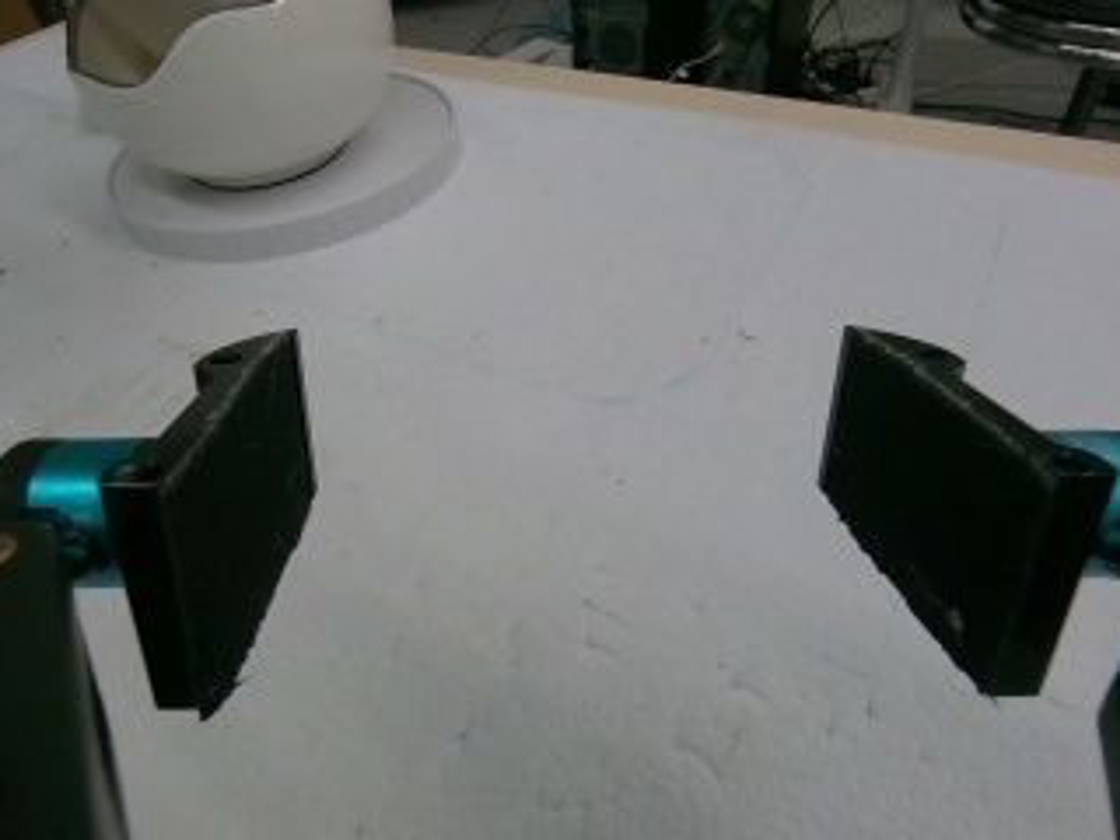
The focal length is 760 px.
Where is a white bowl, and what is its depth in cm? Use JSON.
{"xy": [264, 89], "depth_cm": 28.2}
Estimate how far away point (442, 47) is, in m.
2.36
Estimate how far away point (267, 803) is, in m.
0.16
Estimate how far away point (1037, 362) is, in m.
0.23
